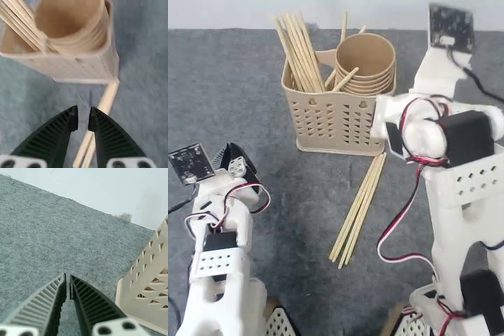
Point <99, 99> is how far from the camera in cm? It's 32.7 cm away.
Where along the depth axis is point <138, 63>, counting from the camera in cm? About 31.8 cm from the camera.
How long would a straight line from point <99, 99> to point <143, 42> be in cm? Approximately 15.0 cm.
